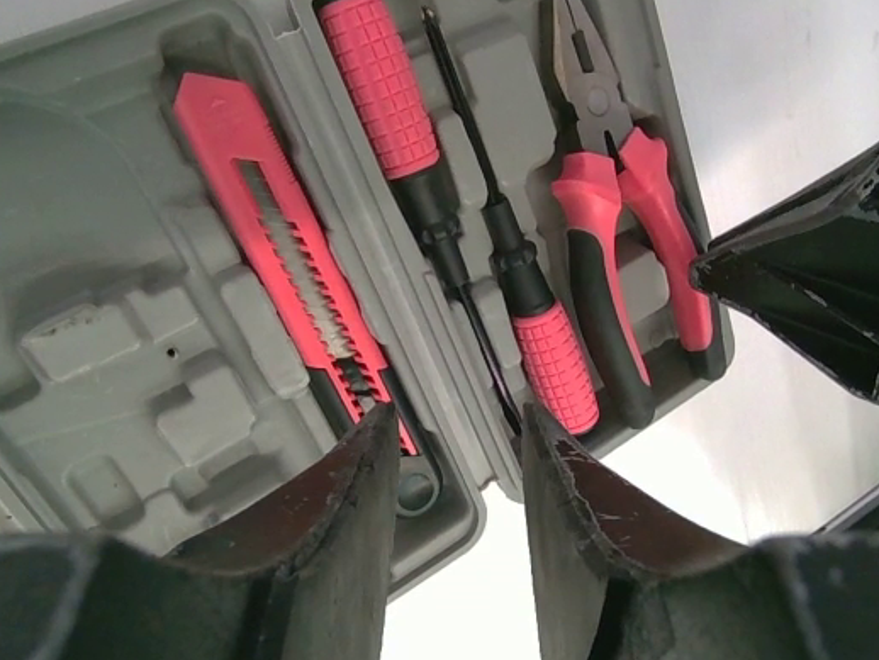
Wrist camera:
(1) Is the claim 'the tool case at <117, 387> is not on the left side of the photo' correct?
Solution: no
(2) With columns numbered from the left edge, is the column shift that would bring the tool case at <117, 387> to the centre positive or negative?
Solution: positive
